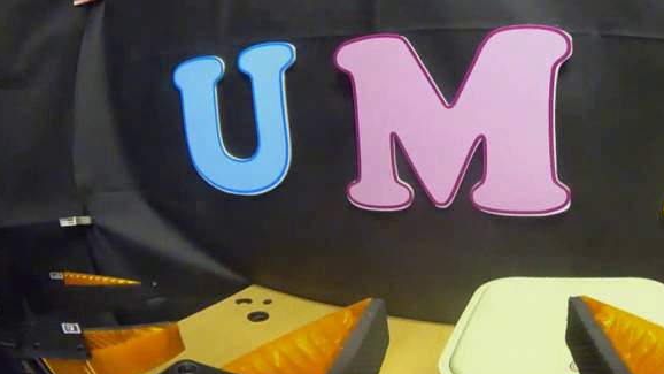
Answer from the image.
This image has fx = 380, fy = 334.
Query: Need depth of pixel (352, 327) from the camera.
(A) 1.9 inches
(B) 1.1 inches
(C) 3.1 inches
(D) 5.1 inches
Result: D
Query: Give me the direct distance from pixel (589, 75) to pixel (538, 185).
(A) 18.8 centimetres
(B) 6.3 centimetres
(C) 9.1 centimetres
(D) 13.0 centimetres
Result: A
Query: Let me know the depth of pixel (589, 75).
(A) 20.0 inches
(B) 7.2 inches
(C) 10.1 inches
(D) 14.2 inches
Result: D
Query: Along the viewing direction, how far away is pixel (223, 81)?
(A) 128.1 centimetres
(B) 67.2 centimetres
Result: B
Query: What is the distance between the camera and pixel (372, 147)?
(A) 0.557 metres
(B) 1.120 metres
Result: A
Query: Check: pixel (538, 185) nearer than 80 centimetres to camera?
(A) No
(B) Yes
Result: B
